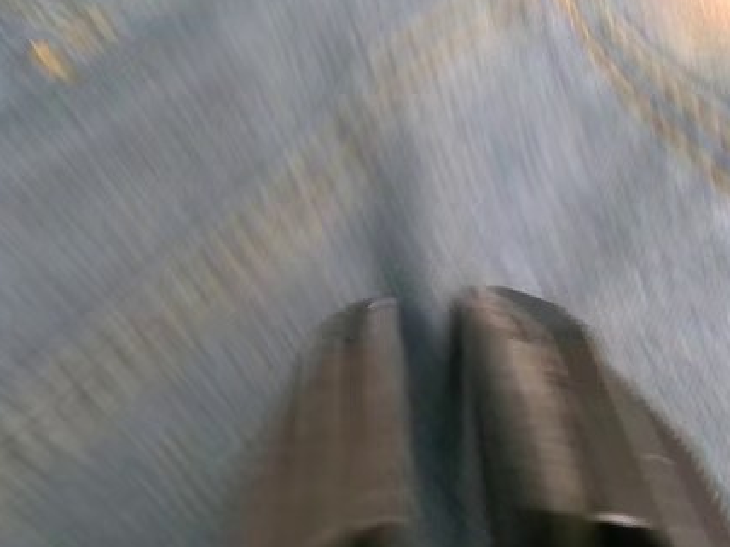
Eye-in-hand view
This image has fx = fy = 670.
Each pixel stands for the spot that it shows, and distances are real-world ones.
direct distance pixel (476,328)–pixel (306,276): 31 millimeters
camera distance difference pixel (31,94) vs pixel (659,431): 52 millimeters
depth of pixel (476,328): 86 millimeters
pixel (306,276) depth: 105 millimeters
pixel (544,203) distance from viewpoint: 109 millimeters
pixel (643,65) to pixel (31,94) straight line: 107 millimeters
